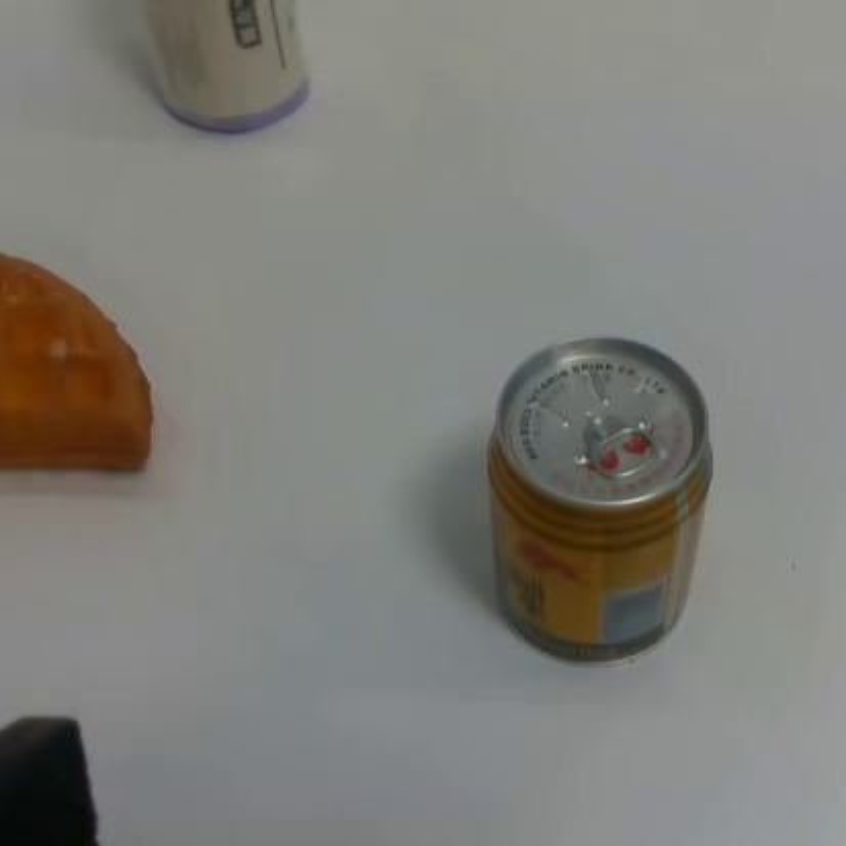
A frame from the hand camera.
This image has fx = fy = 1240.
[request] Along the approach axis only, how far from the fingertips to the waffle at (x=41, y=388)?
[reply] About 29.8 cm, forward only.
[request] The gripper must shift which way to line up with the waffle at (x=41, y=388), left or right?
[reply] It's left for the waffle at (x=41, y=388).
